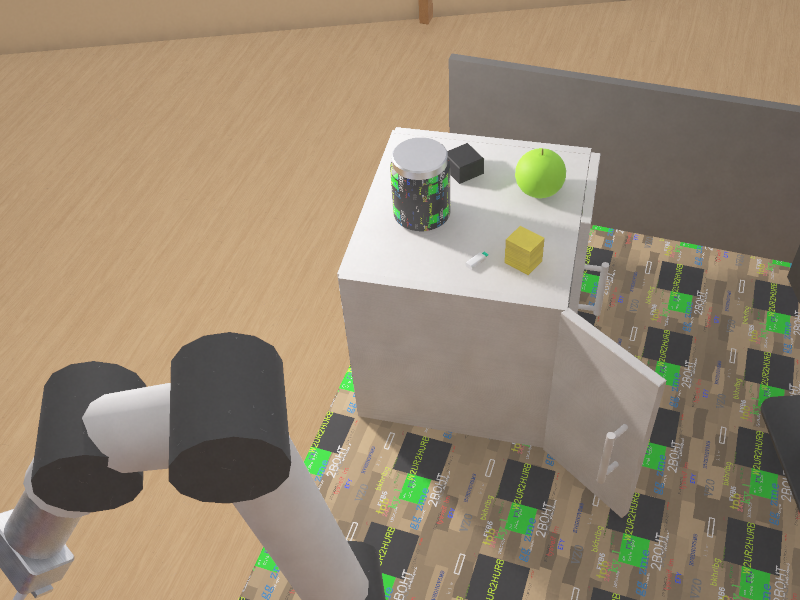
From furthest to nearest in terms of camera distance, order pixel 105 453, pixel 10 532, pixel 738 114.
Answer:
1. pixel 738 114
2. pixel 10 532
3. pixel 105 453

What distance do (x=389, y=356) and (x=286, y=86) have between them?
2378mm

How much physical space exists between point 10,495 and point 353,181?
1.448 metres

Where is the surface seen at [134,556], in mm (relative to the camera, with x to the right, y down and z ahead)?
(-642, 620, 2162)

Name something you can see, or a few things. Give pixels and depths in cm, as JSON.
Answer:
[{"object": "block", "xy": [465, 163], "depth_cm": 127.6}]

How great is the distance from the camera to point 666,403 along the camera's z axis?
1.405m

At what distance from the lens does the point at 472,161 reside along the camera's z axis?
127.8cm

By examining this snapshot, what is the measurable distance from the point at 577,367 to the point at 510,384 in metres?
0.132

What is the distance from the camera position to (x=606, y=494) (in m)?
1.274

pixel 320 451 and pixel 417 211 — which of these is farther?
pixel 320 451

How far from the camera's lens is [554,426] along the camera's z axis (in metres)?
1.291

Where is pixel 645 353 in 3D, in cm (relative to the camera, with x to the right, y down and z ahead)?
(40.4, 8.8, 147.3)

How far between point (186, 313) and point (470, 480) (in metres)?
1.560

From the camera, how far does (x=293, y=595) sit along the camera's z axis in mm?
1225

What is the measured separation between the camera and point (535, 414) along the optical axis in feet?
4.274

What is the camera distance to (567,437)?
50.28 inches

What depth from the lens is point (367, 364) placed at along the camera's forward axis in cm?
130.8

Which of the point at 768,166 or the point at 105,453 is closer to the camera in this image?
the point at 105,453
